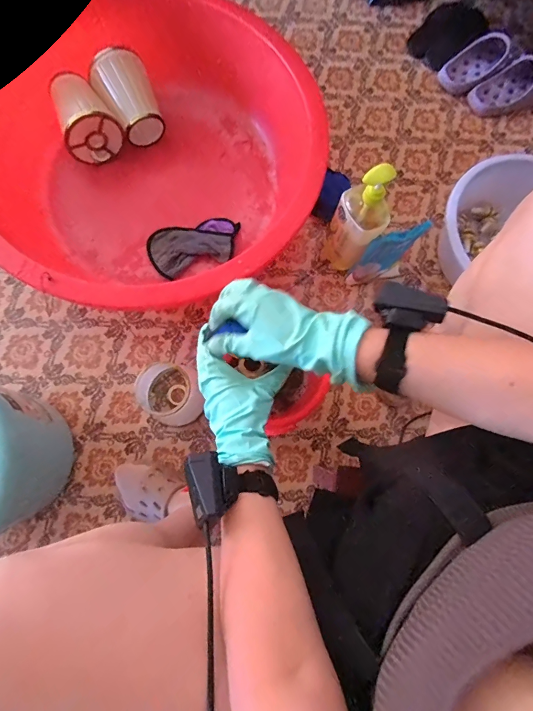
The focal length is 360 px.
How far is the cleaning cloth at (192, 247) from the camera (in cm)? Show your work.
Edges: (148, 257), (240, 224)
Physical size ~ 21.9 cm
Size in the image = sqrt((240 - 148)**2 + (257 - 224)**2) = 98 px
Distance from the camera = focal length * physical size / size in the image = 360 * 21.9 / 98 = 80.4 cm
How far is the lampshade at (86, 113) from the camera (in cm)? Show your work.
Edges: (60, 73), (104, 163)
Physical size ~ 22.1 cm
Size in the image = sqrt((104 - 60)**2 + (163 - 73)**2) = 100 px
Distance from the camera = focal length * physical size / size in the image = 360 * 22.1 / 100 = 79.6 cm
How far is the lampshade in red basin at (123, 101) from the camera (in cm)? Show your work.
Edges: (99, 51), (159, 139)
Physical size ~ 23.9 cm
Size in the image = sqrt((159 - 99)**2 + (139 - 51)**2) = 107 px
Distance from the camera = focal length * physical size / size in the image = 360 * 23.9 / 107 = 80.4 cm
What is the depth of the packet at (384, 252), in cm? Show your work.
Edges: (347, 279), (431, 222)
Physical size ~ 21.5 cm
Size in the image = sqrt((431 - 347)**2 + (279 - 222)**2) = 102 px
Distance from the camera = focal length * physical size / size in the image = 360 * 21.5 / 102 = 75.9 cm
